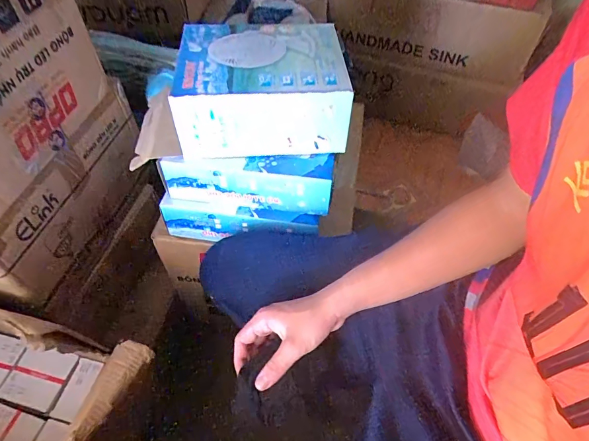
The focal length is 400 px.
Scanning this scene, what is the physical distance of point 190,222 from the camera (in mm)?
682

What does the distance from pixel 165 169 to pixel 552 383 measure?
0.552m

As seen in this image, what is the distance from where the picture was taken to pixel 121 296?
29.46 inches

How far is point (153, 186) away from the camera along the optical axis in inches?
32.19

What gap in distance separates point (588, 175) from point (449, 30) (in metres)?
1.399

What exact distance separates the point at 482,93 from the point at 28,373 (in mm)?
1622

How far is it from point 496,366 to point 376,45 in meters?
1.419

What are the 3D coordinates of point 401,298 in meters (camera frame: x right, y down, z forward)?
(0.131, 0.096, 0.483)

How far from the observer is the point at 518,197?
0.433 metres

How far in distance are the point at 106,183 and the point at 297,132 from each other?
15.64 inches

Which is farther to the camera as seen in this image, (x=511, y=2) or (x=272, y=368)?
(x=511, y=2)

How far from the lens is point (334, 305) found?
1.525ft

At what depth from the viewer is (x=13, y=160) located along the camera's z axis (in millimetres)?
546

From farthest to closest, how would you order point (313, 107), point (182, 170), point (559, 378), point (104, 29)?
point (104, 29) > point (182, 170) > point (313, 107) > point (559, 378)

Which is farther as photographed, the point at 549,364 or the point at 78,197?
the point at 78,197

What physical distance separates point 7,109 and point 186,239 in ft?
1.071

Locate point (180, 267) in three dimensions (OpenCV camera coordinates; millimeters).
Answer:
(-230, 94, 795)

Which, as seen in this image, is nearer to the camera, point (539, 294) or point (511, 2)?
point (539, 294)

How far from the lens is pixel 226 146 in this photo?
59.8 centimetres

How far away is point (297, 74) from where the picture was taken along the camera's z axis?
563 mm

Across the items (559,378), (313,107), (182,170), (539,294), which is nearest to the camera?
(559,378)

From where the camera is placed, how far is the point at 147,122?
0.711m

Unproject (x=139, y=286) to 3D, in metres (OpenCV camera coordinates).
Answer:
(-0.303, 0.129, 0.773)
